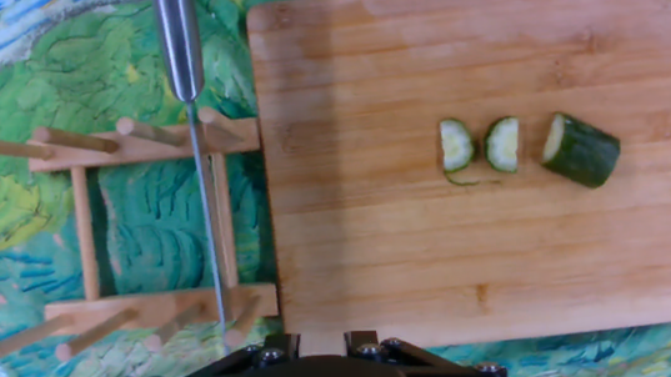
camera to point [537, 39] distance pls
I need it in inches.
Close to 14.5 inches.

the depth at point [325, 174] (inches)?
14.7 inches from the camera.

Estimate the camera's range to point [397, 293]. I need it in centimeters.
The depth is 37.4 centimeters.

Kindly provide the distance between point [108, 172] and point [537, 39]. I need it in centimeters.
That's roughly 30.2 centimeters.

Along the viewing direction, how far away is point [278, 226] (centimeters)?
I'd estimate 37.5 centimeters.

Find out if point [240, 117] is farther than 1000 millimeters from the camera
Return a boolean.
false

